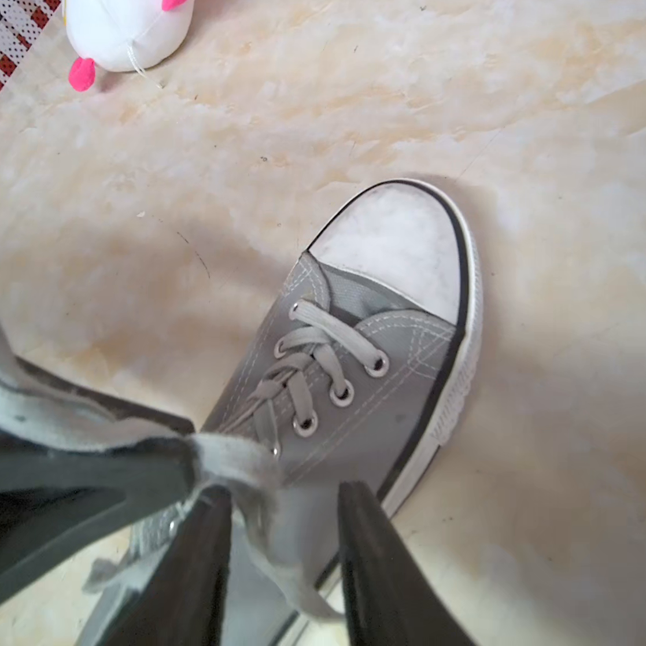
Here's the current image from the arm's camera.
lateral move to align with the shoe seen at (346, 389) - 0.025 m right
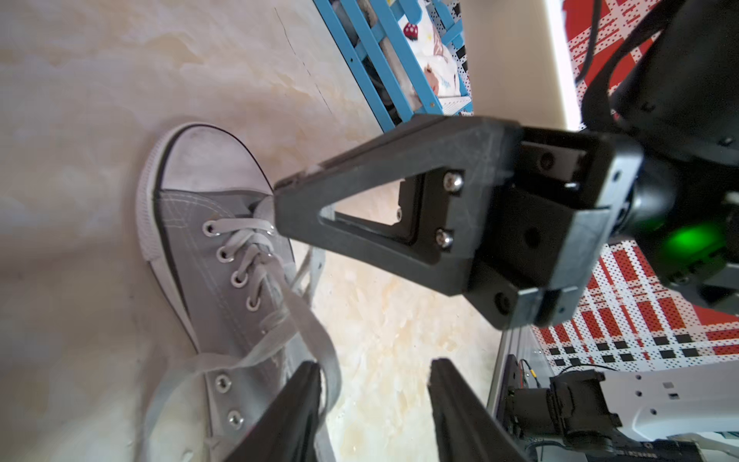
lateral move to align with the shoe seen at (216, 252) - 0.090 m left
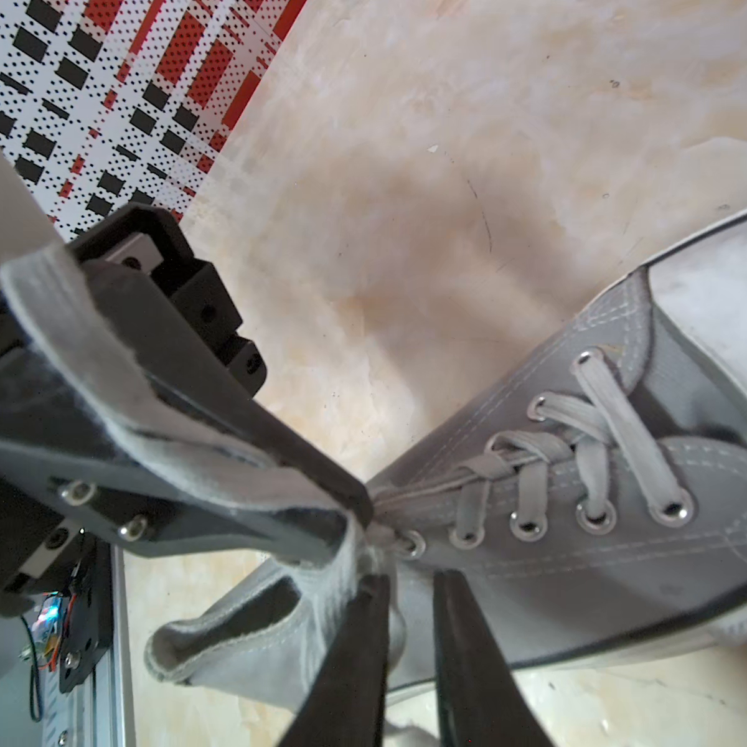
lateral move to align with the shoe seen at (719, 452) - 0.070 m right
